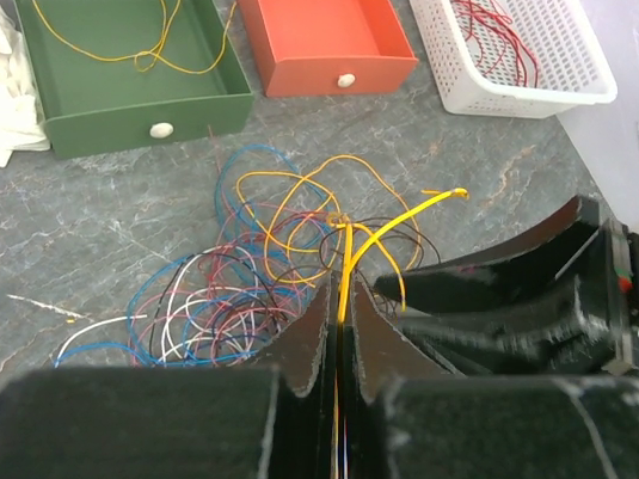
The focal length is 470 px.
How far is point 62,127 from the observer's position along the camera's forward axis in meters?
0.401

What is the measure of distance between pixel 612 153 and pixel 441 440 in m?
0.817

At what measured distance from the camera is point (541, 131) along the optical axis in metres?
0.695

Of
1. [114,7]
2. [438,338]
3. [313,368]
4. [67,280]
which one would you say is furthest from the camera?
[114,7]

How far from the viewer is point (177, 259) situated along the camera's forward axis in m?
0.448

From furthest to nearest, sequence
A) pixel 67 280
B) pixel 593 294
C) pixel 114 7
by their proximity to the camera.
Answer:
1. pixel 114 7
2. pixel 67 280
3. pixel 593 294

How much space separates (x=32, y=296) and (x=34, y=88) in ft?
0.598

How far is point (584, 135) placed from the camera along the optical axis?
0.713 metres

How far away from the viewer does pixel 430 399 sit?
0.104ft

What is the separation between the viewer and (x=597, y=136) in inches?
27.93

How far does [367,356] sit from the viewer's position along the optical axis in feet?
0.269

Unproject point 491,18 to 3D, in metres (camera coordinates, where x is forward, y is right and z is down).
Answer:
(0.738, 0.282, -0.363)

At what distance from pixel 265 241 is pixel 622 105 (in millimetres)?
579

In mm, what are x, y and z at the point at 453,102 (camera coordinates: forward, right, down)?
(614, 180, -185)

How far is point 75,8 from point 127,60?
0.253ft

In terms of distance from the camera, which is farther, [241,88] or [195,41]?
[195,41]

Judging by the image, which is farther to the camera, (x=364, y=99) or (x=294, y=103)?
(x=364, y=99)

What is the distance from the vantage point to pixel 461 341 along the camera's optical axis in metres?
0.211

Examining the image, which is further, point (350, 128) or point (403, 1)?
point (403, 1)

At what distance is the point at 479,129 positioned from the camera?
64.9cm

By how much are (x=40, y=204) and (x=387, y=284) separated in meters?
0.337

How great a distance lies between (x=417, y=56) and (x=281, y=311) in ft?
1.407

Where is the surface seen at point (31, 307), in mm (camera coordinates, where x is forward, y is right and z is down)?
(398, -237, 56)
